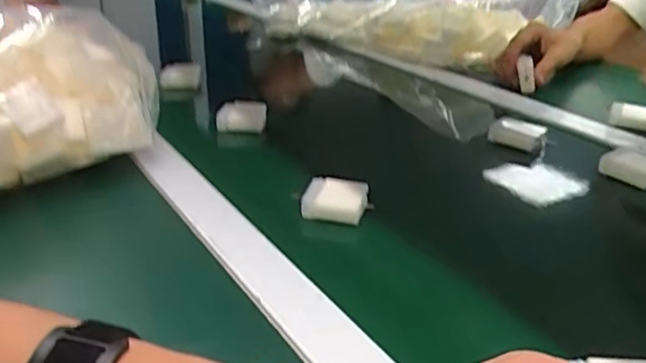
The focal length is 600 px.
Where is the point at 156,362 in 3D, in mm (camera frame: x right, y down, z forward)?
(-74, 81, 268)

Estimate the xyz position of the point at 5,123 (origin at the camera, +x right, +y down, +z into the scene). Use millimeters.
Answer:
(-242, -44, 461)

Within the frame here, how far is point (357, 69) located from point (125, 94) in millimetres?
562

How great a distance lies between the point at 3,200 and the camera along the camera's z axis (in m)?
0.494

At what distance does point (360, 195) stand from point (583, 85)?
1.933 ft

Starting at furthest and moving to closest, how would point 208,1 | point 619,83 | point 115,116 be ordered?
1. point 208,1
2. point 619,83
3. point 115,116

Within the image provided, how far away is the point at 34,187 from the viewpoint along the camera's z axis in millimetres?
507

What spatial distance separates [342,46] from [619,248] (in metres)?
0.523

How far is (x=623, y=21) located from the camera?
0.963 m

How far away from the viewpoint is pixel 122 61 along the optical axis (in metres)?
0.587

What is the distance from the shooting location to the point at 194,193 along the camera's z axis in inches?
20.92

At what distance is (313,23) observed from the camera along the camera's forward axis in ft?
3.469

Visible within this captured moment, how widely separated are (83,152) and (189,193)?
94mm

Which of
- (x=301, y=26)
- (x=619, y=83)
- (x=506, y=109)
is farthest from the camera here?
(x=301, y=26)

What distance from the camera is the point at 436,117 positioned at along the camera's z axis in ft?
3.188

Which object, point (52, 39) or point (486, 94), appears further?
point (486, 94)

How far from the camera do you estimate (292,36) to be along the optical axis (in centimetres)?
106.1

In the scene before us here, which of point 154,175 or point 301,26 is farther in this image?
point 301,26

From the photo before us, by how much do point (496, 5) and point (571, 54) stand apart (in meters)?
0.146

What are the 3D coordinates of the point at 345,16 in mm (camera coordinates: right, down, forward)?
(39, -282, 1033)

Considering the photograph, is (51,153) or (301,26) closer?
(51,153)

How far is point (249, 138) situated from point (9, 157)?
256mm

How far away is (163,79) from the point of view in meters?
0.801
